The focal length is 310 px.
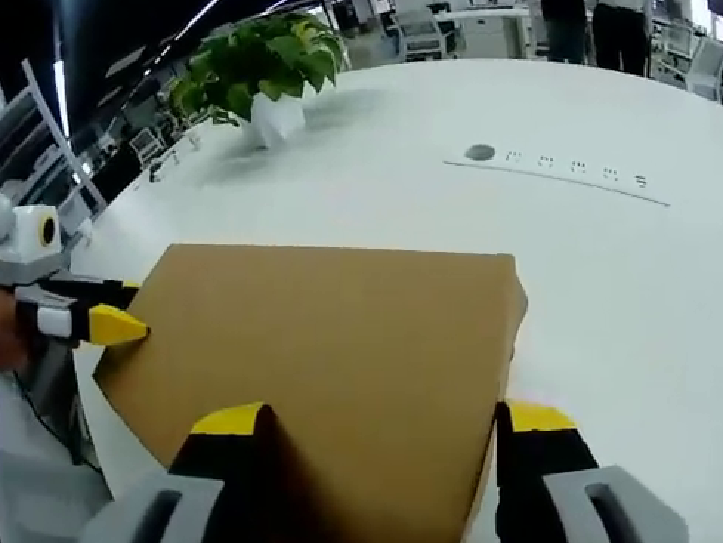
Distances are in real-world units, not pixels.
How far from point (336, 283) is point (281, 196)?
34.1cm

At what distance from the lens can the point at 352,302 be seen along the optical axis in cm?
14.1

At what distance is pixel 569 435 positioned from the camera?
0.233 feet

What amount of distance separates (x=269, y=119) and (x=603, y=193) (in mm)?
608

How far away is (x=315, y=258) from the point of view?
6.73 inches

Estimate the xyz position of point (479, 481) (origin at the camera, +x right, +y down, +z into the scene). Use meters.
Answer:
(0.037, 0.067, 0.078)

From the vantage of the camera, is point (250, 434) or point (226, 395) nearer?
point (250, 434)

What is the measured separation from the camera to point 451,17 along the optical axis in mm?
2149

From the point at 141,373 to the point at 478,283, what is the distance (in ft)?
0.70

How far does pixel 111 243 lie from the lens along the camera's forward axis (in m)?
0.71

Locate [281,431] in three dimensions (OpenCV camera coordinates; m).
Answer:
(-0.032, 0.063, 0.110)

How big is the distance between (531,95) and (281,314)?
1.917ft

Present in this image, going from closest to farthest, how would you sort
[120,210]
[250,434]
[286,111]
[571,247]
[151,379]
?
1. [250,434]
2. [151,379]
3. [571,247]
4. [286,111]
5. [120,210]

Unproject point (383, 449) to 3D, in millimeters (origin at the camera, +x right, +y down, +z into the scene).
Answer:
(7, 60, 94)

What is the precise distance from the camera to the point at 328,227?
0.36 metres

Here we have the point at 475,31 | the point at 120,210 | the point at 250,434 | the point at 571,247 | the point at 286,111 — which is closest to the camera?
the point at 250,434

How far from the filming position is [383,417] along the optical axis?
101 millimetres

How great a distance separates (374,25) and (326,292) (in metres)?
5.78

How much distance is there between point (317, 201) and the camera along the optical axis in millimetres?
403

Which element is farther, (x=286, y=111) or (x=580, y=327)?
(x=286, y=111)

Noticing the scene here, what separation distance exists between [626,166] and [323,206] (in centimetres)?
39.7

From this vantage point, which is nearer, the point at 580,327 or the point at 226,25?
the point at 580,327

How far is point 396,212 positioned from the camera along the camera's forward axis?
0.33 meters
